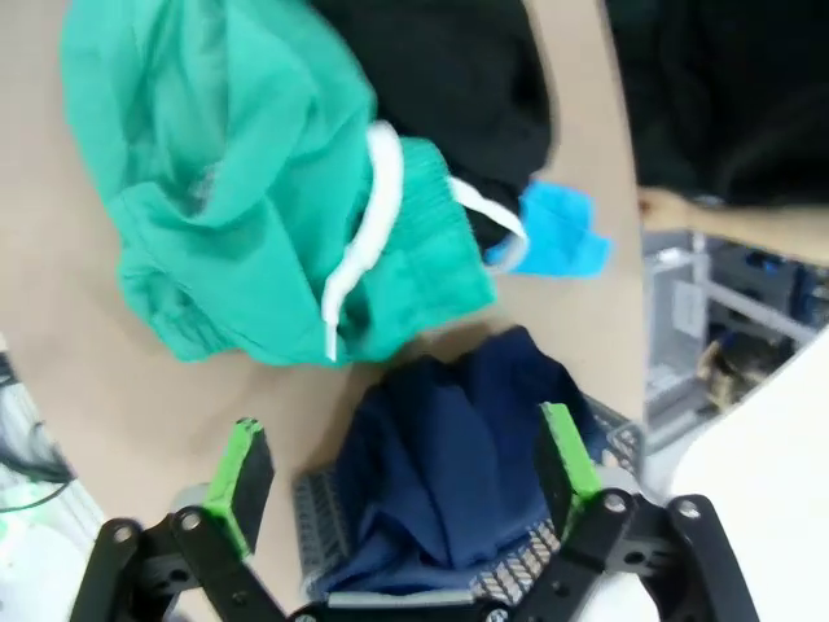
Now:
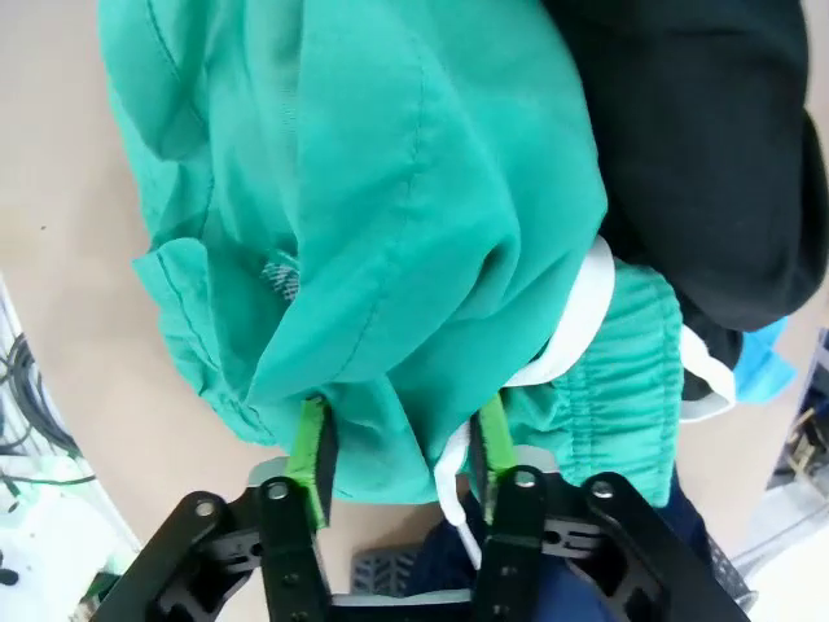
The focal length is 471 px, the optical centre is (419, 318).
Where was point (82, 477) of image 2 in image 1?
[46, 499]
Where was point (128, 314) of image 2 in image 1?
[90, 285]
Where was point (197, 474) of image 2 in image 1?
[155, 422]
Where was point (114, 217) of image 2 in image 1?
[76, 208]
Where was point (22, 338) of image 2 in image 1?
out of view
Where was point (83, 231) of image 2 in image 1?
[51, 225]
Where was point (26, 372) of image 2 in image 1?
out of view
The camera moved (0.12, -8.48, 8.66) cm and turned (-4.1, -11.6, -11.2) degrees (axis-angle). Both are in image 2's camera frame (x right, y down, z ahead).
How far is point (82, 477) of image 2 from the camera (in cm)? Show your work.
Match in image 1: (46, 499)
Lens distortion: too large to triangulate
Depth ≈ 44.6 cm
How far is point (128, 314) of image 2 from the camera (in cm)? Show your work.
Match in image 1: (90, 285)
Lens distortion: too large to triangulate
Depth ≈ 24.0 cm
